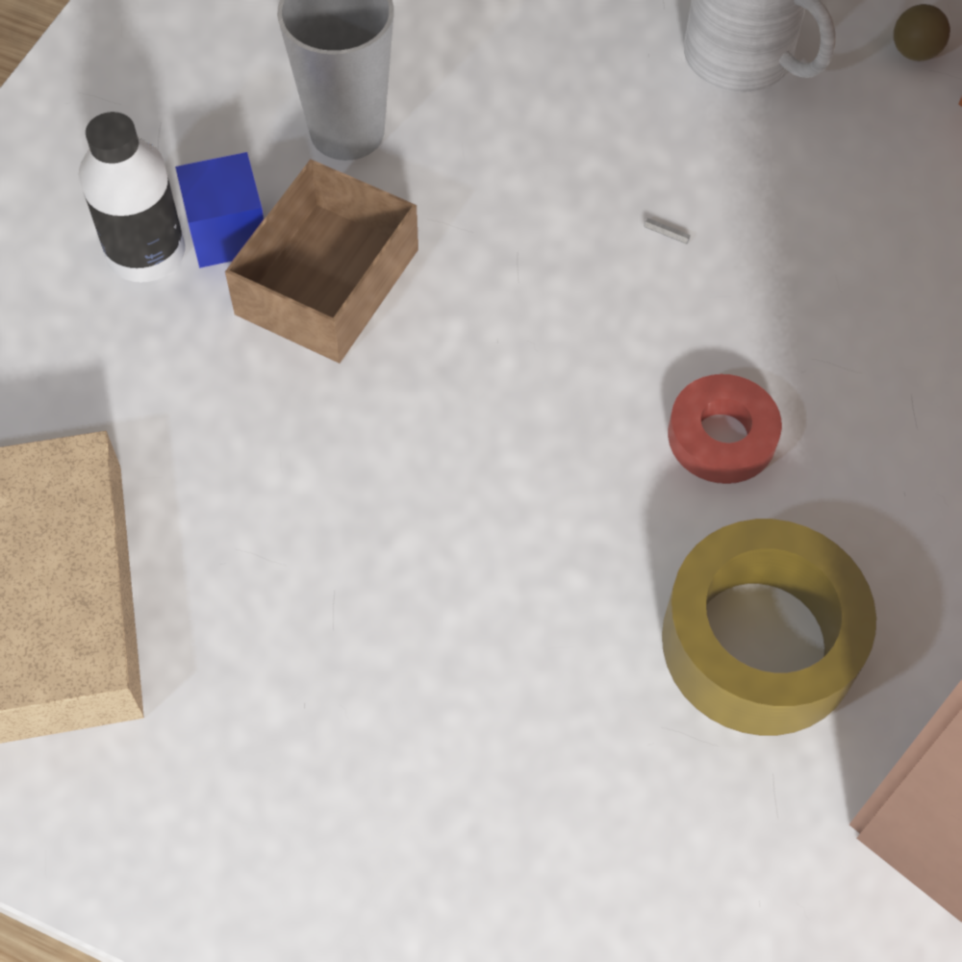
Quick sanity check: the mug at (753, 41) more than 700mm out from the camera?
Yes
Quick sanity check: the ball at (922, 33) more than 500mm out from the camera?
Yes
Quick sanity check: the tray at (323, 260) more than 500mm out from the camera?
Yes
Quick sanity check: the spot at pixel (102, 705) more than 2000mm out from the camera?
No
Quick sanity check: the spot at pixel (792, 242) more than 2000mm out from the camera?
No
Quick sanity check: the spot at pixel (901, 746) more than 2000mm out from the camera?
No
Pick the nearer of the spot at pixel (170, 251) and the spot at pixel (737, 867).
spot at pixel (737, 867)
